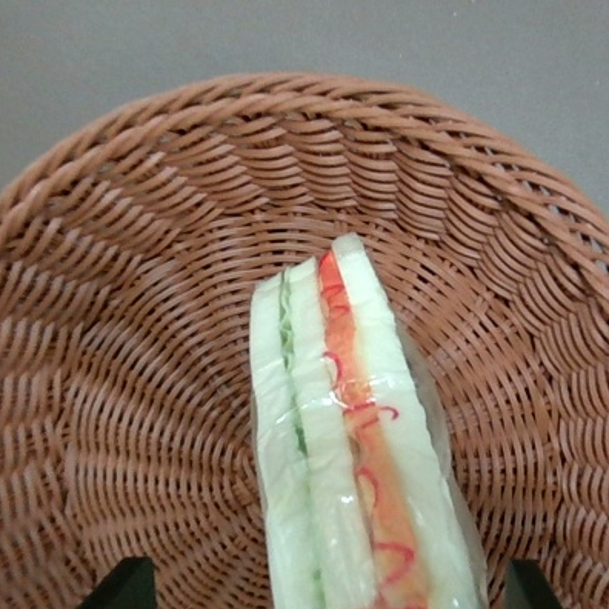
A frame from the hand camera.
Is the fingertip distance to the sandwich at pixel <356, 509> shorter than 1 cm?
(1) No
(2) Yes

1

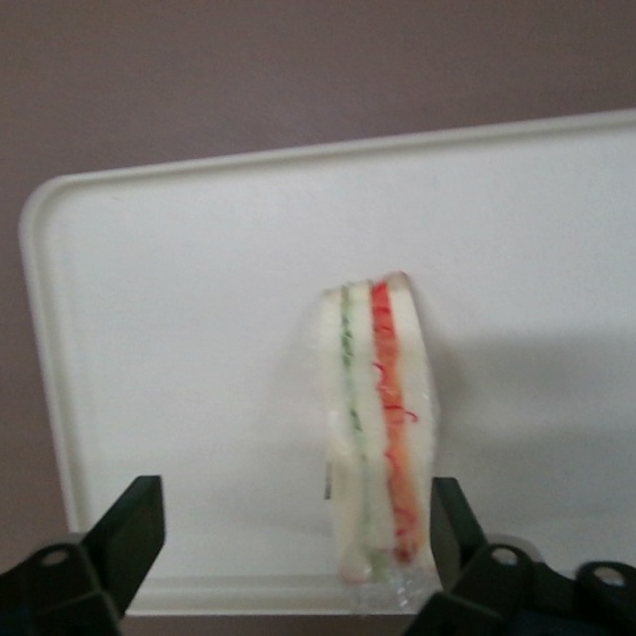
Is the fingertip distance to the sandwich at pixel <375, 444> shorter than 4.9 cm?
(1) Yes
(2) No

2

